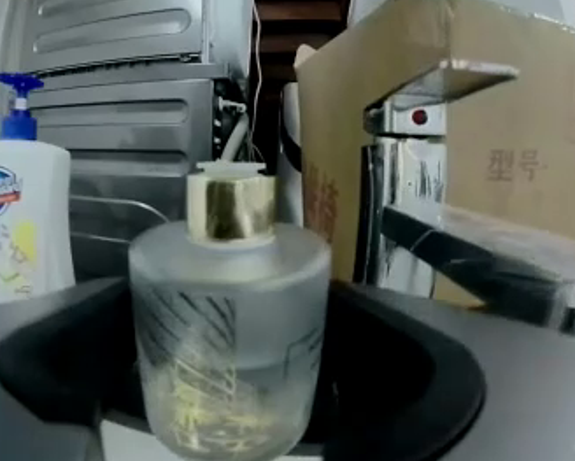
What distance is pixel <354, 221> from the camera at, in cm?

Approx. 28.5 centimetres.

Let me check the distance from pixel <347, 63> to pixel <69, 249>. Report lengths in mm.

Approx. 339 millimetres.

